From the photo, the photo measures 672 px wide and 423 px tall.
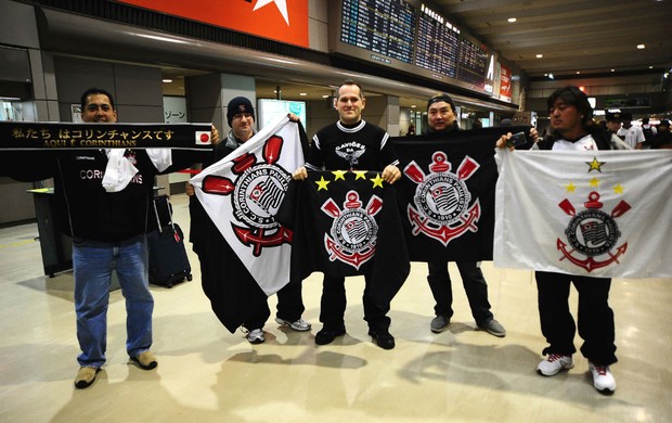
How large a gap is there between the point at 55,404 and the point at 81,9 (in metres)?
4.87

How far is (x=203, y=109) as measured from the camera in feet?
25.0

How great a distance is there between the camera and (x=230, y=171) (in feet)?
8.69

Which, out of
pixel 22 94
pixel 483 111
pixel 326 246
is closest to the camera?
pixel 326 246

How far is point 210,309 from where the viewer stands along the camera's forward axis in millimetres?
3395

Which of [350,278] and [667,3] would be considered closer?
[350,278]

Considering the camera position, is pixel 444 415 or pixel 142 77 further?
pixel 142 77

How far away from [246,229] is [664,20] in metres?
16.1

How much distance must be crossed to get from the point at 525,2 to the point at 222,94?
877 cm

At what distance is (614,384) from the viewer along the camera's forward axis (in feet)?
7.07

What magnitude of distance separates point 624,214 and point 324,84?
7290 millimetres

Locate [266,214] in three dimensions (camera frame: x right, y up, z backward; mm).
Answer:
(-443, -17, -2719)

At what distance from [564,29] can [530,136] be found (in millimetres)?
14696

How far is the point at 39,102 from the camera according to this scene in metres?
5.39

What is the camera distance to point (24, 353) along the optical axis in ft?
8.86

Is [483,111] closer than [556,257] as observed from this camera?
No

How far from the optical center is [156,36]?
5738 mm

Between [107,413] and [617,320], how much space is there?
325 cm

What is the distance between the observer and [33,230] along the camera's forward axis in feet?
20.0

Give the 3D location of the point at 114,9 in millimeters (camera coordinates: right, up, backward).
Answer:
(-2817, 2569, -5449)

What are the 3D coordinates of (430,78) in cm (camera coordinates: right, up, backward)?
(277, 388, -1255)

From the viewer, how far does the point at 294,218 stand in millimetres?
2609

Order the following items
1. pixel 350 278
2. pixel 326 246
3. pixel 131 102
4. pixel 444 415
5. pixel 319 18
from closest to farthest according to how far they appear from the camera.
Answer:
1. pixel 444 415
2. pixel 326 246
3. pixel 350 278
4. pixel 131 102
5. pixel 319 18
